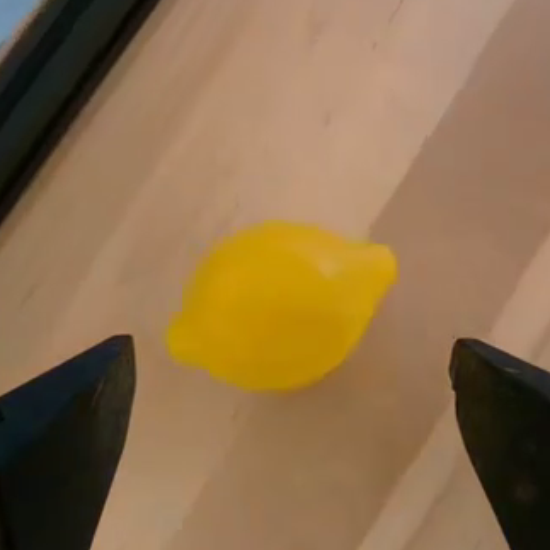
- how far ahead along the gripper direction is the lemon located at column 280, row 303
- 2.6 cm
